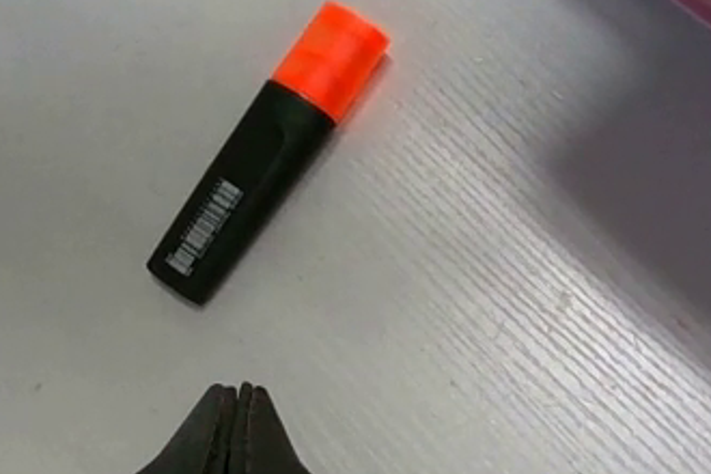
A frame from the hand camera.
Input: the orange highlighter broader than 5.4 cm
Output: No
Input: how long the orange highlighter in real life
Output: It's about 10.5 cm long.
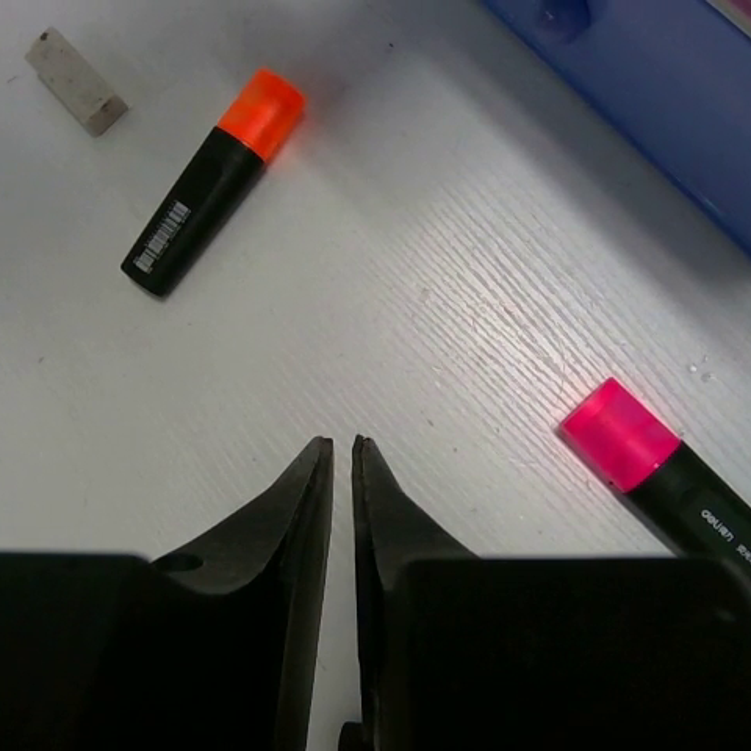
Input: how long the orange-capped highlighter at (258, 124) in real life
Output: It's about 10.5 cm long.
